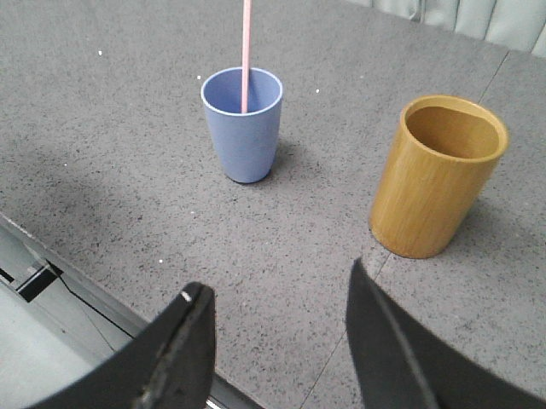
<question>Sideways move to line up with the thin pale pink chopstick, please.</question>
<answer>left by 3 centimeters</answer>
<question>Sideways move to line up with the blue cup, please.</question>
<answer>left by 3 centimeters</answer>
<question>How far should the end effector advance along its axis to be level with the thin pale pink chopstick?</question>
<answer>34 centimeters</answer>
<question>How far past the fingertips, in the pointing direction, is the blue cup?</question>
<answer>29 centimeters</answer>
